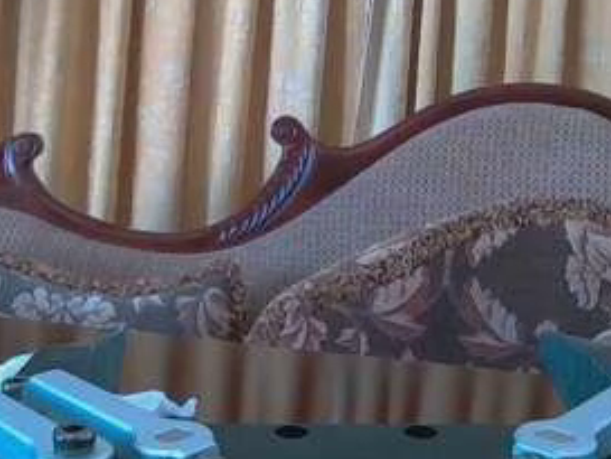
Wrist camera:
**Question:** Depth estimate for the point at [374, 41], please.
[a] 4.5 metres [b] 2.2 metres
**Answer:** b

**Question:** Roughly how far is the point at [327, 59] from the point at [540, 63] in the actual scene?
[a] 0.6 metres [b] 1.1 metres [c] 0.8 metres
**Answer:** a

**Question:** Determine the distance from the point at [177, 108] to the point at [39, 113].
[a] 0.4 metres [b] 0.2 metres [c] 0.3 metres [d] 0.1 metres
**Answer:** a

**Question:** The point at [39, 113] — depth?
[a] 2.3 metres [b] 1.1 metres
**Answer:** a

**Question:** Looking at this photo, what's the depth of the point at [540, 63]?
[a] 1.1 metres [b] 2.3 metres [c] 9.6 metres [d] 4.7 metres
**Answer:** b

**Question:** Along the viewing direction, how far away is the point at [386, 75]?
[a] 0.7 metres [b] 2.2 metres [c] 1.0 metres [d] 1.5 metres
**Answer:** b

